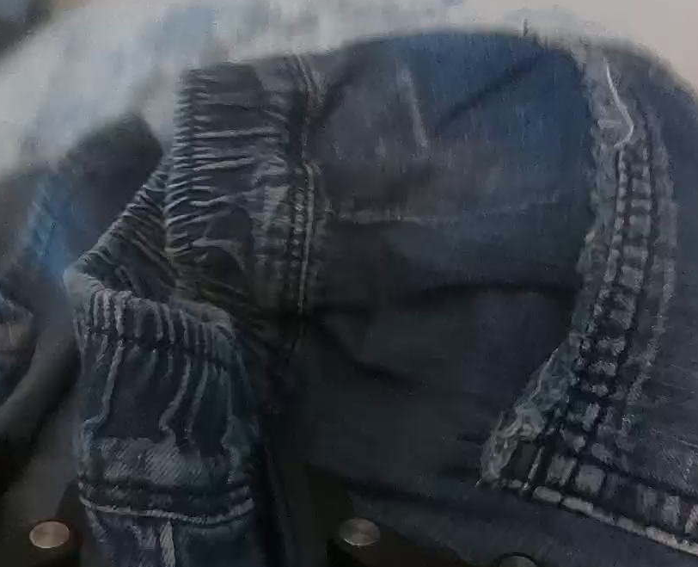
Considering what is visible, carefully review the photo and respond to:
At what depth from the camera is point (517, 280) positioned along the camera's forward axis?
137 mm

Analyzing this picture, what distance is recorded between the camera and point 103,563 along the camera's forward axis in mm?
69

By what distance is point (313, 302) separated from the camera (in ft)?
0.44

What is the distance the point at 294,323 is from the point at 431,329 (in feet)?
0.12

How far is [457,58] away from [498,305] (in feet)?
0.25

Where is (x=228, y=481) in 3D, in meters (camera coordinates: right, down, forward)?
(-0.020, 0.035, 0.087)

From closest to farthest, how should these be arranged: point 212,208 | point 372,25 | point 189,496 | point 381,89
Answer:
point 189,496, point 212,208, point 381,89, point 372,25

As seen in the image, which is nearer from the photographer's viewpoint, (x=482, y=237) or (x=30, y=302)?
(x=482, y=237)

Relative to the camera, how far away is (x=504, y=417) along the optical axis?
12.4 centimetres

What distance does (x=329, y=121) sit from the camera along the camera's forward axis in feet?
0.45

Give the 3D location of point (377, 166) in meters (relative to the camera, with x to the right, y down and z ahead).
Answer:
(0.008, -0.030, 0.135)

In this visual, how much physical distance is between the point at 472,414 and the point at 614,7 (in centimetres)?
27.5

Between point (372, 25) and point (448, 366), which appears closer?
point (448, 366)

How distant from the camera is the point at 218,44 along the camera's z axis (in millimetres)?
305

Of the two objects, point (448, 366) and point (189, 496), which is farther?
point (448, 366)

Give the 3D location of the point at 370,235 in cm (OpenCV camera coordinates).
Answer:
(0.6, -1.2, 13.6)

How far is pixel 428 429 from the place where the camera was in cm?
12.7

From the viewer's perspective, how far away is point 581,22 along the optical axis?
25.7 cm

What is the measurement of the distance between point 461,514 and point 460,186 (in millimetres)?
81

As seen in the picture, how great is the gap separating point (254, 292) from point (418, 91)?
7.4cm

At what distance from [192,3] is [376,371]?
33.9cm

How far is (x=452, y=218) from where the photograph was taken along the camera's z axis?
13.6 centimetres

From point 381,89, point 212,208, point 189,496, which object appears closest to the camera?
point 189,496
